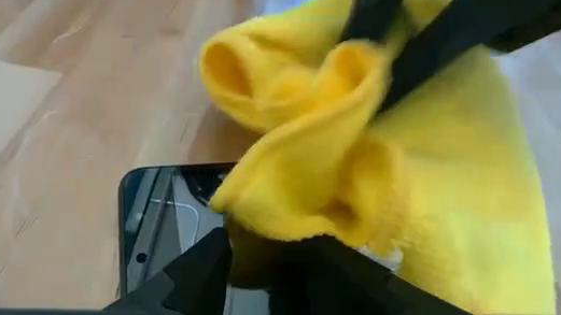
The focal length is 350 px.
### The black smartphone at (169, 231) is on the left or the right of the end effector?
Left.

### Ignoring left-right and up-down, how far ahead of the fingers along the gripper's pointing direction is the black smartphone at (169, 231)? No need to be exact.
0.01 metres.

